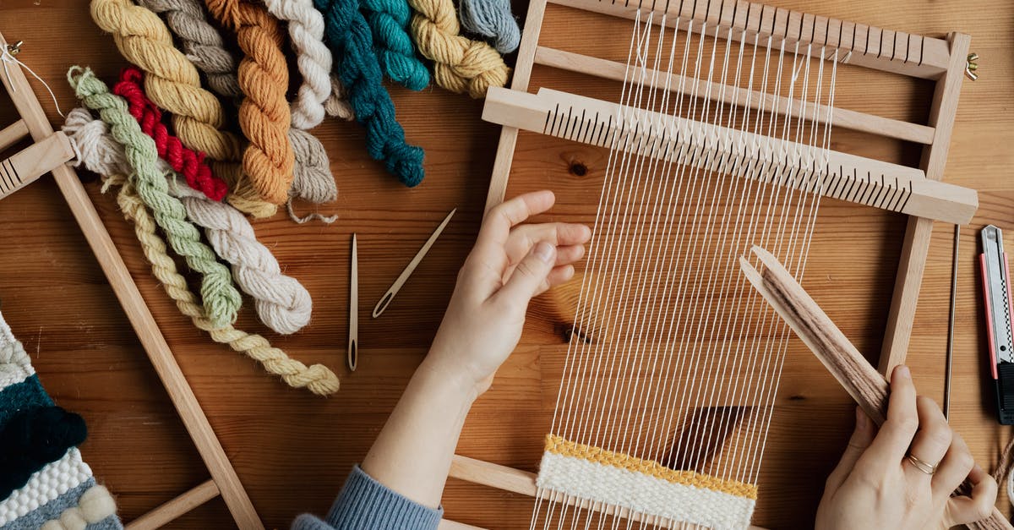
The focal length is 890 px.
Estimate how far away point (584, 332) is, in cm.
66.6
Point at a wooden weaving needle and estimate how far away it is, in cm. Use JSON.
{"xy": [353, 308], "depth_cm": 67.0}
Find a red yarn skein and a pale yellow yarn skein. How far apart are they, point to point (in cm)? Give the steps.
Red yarn skein: pixel (166, 139), depth ≈ 62.6 cm
Pale yellow yarn skein: pixel (196, 312), depth ≈ 65.9 cm
Difference across the image ≈ 12.4 cm
Depth difference = 65.9 − 62.6 = 3.3 cm
Distance = √(difference across the image² + depth difference²) = √(12.4² + 3.3²) = 12.8 cm
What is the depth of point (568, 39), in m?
0.666
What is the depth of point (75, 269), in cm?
68.2
